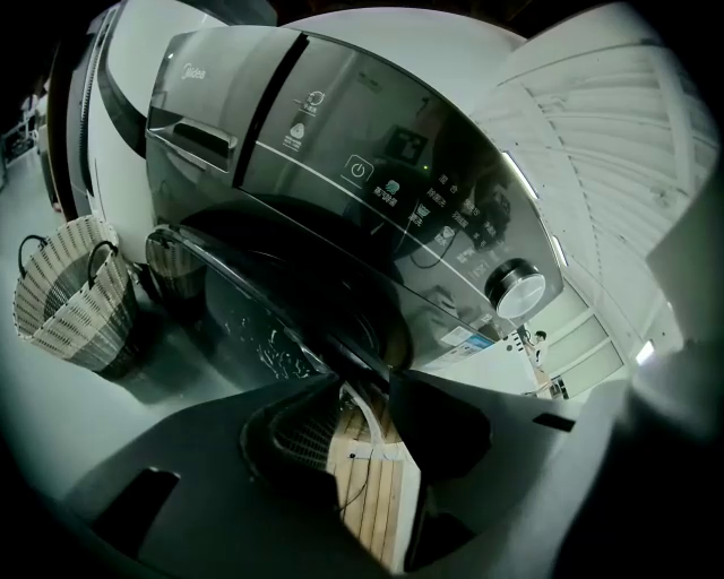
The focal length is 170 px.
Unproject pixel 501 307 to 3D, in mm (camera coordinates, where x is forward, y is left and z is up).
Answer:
(152, -148, -19)

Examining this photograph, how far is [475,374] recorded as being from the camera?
6.267 feet

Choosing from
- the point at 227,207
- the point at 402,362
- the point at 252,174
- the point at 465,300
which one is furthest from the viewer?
the point at 402,362

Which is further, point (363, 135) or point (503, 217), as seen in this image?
point (503, 217)

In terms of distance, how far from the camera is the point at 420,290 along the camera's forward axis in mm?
166

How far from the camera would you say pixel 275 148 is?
96 mm

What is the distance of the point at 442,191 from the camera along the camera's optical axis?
4.19 inches

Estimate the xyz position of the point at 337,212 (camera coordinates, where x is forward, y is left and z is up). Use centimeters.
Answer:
(12.5, 1.9, 6.0)

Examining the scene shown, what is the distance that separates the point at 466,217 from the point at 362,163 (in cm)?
8.8

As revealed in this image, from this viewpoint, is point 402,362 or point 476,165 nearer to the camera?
point 476,165

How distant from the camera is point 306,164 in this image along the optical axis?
10.4 centimetres

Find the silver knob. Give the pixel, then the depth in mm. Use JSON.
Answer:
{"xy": [518, 287], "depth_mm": 135}

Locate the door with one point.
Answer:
(282, 305)

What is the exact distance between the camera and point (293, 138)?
0.092 meters

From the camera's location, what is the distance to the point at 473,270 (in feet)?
0.476

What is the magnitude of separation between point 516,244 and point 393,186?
0.411 ft

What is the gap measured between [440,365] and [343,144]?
33.4cm

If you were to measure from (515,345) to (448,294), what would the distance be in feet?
10.406

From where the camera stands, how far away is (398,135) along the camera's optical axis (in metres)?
0.087
